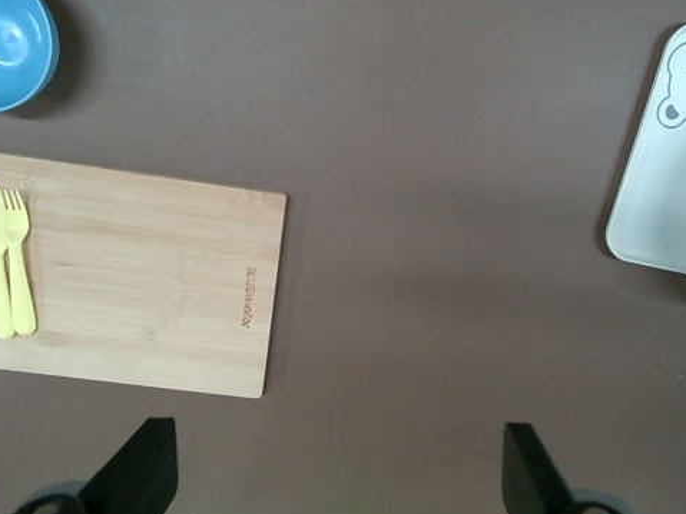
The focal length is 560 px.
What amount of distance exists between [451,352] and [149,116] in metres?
0.422

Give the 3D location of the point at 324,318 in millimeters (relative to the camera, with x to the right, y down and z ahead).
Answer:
(-20, 70, 636)

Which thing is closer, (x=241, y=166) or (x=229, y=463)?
(x=241, y=166)

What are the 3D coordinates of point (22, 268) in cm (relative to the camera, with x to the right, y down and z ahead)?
(-33.4, 1.2, 59.7)

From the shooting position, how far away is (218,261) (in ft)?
1.981

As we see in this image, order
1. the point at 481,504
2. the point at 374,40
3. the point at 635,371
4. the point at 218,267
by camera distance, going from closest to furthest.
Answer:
the point at 374,40 → the point at 218,267 → the point at 635,371 → the point at 481,504

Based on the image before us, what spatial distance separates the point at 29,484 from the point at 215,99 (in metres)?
0.507

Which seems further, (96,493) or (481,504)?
(481,504)

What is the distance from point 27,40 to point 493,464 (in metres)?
0.696

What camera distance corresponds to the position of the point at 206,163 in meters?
0.588

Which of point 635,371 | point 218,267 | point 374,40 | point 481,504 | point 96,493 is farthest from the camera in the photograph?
point 481,504

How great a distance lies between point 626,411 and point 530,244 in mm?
259

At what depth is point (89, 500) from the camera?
0.390 feet

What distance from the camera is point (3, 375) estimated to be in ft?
2.118

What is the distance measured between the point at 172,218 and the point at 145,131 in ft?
0.306

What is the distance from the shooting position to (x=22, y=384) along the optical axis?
649mm

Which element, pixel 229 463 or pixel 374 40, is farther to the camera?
pixel 229 463

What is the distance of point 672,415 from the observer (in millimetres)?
680

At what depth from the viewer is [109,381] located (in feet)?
2.109

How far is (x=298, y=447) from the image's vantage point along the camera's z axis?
67.8cm

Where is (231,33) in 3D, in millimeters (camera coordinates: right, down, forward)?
(-111, -224, 556)

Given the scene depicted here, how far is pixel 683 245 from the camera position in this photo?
61.9 centimetres

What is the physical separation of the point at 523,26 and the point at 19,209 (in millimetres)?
551
